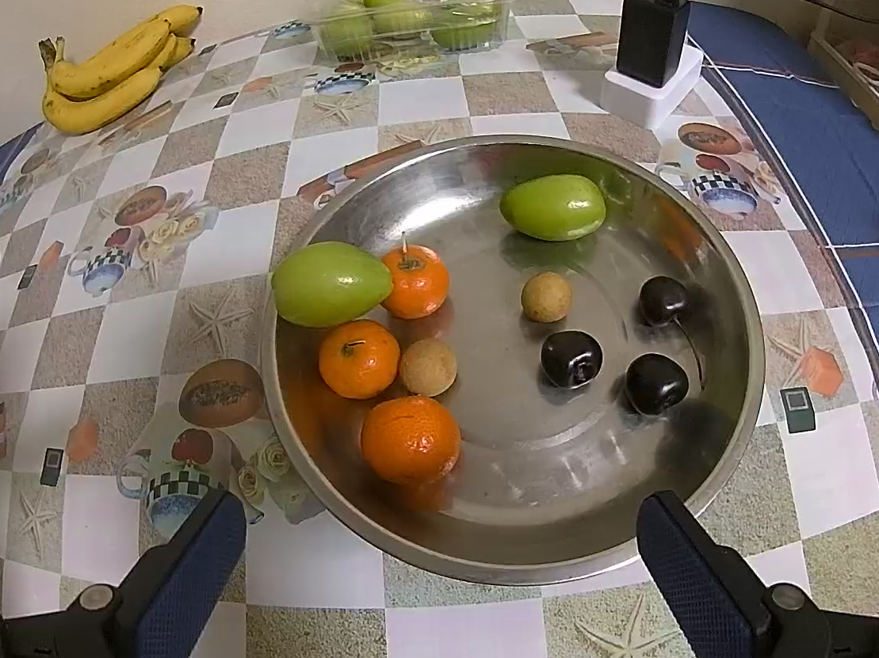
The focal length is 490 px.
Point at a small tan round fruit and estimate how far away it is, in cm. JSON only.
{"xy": [548, 294], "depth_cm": 22.2}
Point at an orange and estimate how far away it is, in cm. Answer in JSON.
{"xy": [410, 441], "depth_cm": 18.7}
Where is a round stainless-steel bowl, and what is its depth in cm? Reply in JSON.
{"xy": [552, 477], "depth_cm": 20.6}
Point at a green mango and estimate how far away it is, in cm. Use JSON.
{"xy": [552, 208], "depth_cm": 23.9}
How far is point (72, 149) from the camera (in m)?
0.397
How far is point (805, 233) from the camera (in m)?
0.249
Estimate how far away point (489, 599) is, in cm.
18.4
